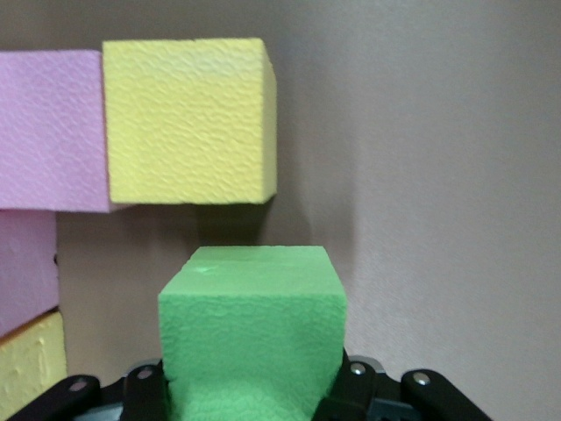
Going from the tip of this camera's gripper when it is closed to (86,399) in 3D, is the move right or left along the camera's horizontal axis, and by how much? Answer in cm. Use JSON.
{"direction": "left", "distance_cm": 4.8}

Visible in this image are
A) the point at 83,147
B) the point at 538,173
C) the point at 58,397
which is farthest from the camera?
the point at 538,173

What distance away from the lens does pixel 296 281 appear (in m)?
0.12

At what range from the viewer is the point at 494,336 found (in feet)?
0.62

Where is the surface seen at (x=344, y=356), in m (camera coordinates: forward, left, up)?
(0.123, -0.023, -0.053)

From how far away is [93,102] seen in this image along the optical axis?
12.5 centimetres

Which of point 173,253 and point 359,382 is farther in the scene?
point 173,253

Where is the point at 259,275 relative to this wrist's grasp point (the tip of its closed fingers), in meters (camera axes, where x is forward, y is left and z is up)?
(-0.040, -0.003, 0.037)

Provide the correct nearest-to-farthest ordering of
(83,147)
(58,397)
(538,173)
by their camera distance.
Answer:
(58,397), (83,147), (538,173)

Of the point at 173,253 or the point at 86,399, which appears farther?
the point at 173,253

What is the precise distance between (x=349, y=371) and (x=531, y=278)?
13.6 centimetres

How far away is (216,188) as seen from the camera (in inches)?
4.96

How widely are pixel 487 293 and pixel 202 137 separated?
0.17 metres

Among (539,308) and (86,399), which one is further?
(539,308)

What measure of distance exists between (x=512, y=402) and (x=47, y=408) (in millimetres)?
227

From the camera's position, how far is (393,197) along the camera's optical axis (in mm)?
185

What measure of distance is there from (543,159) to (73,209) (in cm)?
22.5

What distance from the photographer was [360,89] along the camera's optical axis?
7.08 inches

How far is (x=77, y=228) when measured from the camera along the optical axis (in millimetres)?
199

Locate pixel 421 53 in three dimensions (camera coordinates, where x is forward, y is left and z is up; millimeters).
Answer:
(176, -72, 83)

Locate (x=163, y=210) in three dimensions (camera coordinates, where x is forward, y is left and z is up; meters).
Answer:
(0.193, 0.068, 0.001)

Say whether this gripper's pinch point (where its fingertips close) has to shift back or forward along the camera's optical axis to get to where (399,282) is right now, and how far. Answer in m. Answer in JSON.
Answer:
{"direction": "forward", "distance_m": 0.026}

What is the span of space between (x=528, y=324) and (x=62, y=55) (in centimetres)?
25.6

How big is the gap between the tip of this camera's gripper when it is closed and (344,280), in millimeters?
58

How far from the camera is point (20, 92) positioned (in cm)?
12.6

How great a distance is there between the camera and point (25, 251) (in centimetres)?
18.1

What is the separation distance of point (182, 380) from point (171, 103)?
3.80 inches
